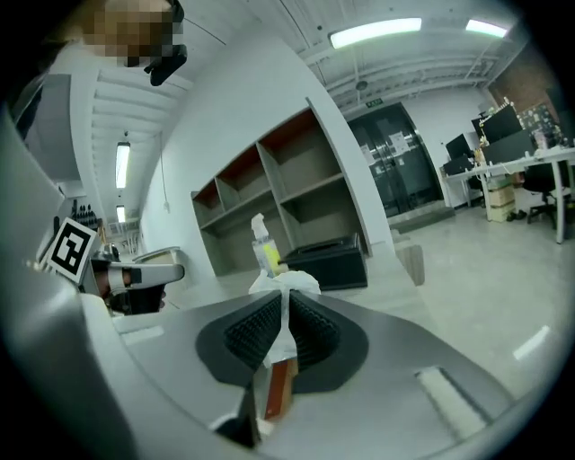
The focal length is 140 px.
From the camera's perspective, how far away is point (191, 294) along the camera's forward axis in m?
0.579

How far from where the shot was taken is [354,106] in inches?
79.12

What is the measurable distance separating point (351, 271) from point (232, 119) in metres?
1.006

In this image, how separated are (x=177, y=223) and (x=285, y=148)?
55.65 inches

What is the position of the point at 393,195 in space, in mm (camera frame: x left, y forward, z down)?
(-2201, 2416, -669)

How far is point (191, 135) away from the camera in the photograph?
0.916m

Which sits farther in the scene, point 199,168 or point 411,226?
point 411,226

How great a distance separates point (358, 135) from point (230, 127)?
295.2 centimetres

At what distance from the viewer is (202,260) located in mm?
1094

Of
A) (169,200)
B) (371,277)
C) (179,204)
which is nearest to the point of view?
(371,277)

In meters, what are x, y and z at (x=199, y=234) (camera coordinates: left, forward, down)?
(0.749, 1.034, 0.058)

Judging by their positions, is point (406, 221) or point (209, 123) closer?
point (209, 123)

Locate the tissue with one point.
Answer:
[286, 284]

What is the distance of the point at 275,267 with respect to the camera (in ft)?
1.211

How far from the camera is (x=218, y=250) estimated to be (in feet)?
2.766

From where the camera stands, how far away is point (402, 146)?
6.887ft

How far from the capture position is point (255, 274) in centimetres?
62.3

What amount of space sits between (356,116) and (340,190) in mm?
3154
